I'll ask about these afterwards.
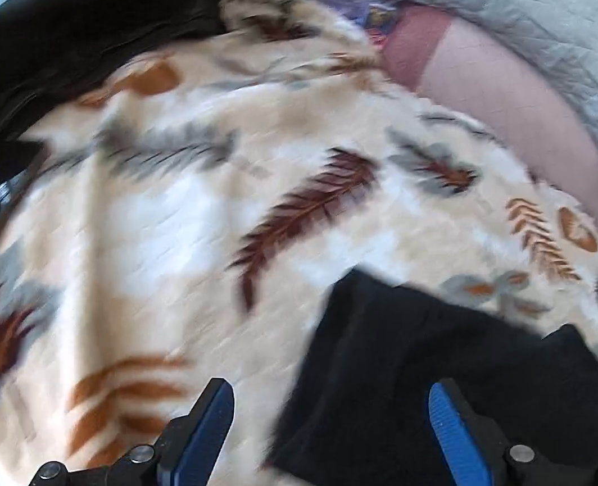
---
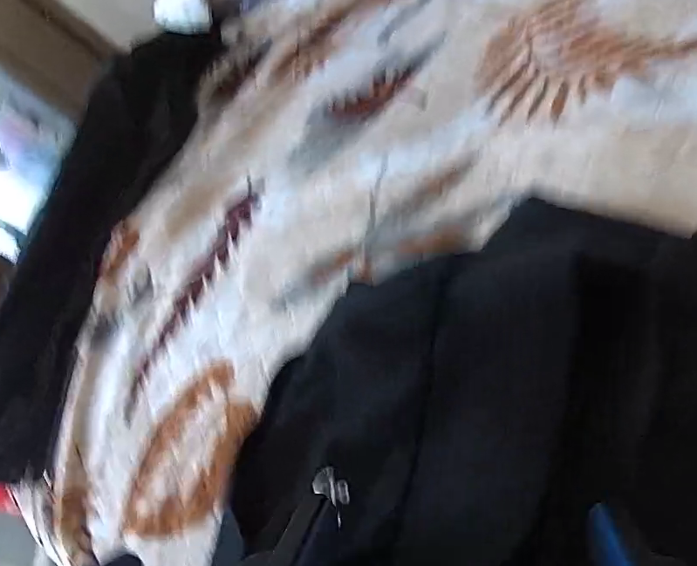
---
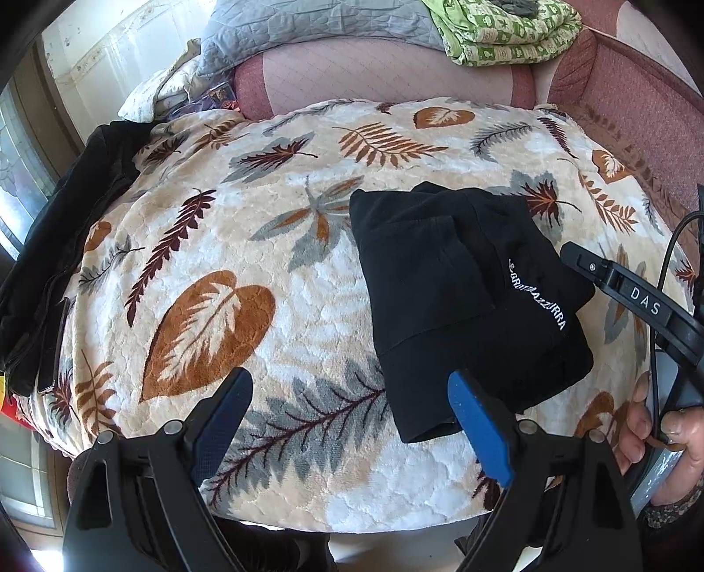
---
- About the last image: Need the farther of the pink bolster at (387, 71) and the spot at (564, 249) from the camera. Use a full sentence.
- Of the pair the pink bolster at (387, 71) and the spot at (564, 249), the one farther out is the pink bolster at (387, 71).
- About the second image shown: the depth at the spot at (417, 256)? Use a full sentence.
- The distance between the lens and the spot at (417, 256) is 27.5 cm.
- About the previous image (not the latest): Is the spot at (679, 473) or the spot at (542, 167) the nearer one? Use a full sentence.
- Looking at the spot at (679, 473) and the spot at (542, 167), what sits nearer the lens is the spot at (679, 473).
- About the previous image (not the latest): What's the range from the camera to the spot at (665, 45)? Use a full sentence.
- The estimated depth of the spot at (665, 45) from the camera is 23.8 cm.
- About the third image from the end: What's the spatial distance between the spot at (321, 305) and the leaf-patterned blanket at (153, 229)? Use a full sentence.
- Measured in 3D, the distance from the spot at (321, 305) to the leaf-patterned blanket at (153, 229) is 12.4 cm.
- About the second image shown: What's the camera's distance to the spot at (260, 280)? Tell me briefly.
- The depth of the spot at (260, 280) is 37.3 cm.
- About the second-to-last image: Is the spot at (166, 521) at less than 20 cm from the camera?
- No.
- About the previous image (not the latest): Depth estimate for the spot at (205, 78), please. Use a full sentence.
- The spot at (205, 78) appears at a camera distance of 80.3 cm.
